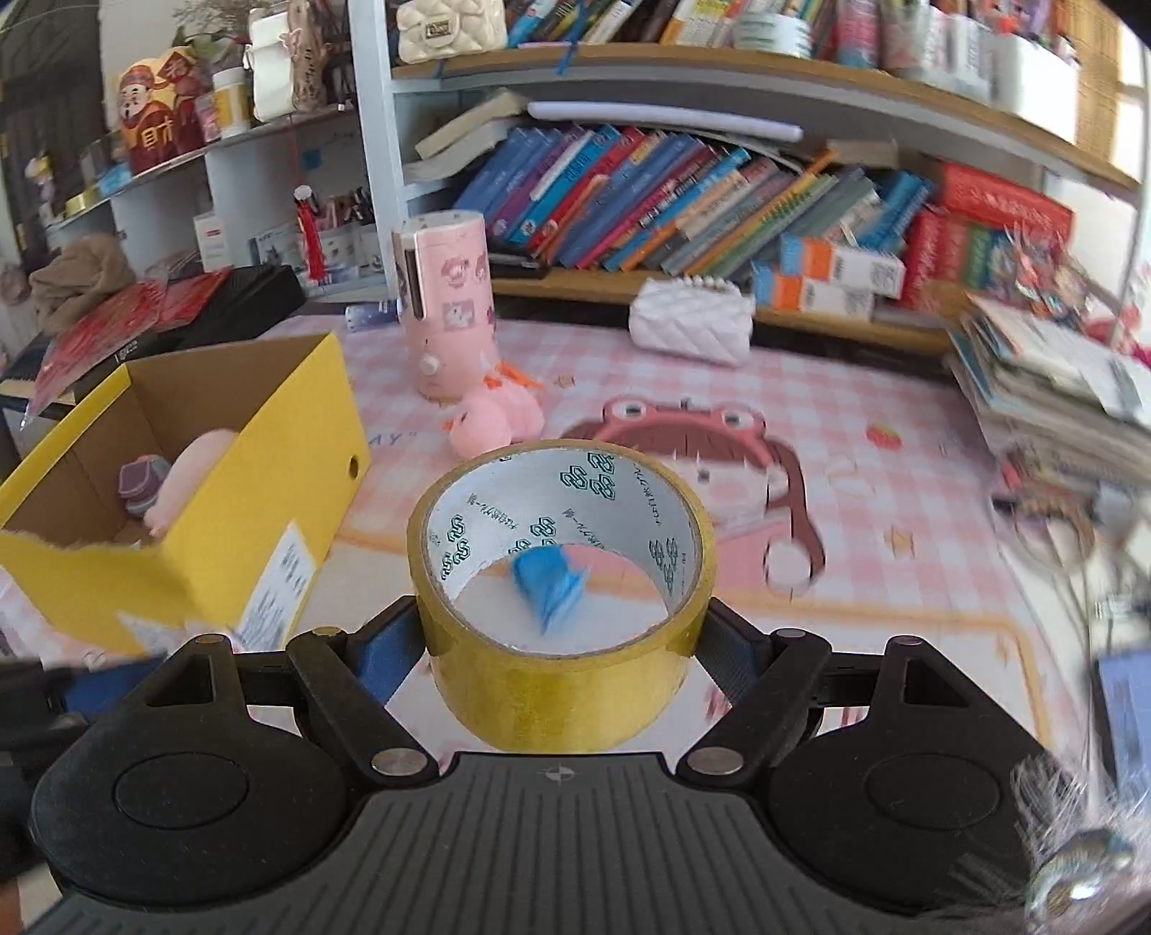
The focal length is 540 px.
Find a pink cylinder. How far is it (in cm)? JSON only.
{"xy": [441, 248], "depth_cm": 39.9}
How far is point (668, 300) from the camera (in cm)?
51.3
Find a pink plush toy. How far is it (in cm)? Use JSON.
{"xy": [501, 413], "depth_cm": 39.6}
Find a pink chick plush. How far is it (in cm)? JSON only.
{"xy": [198, 459], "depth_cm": 31.3}
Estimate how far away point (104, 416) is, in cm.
33.6
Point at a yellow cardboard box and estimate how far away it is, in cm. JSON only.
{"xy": [285, 482], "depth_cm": 29.0}
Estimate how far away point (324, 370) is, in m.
0.33
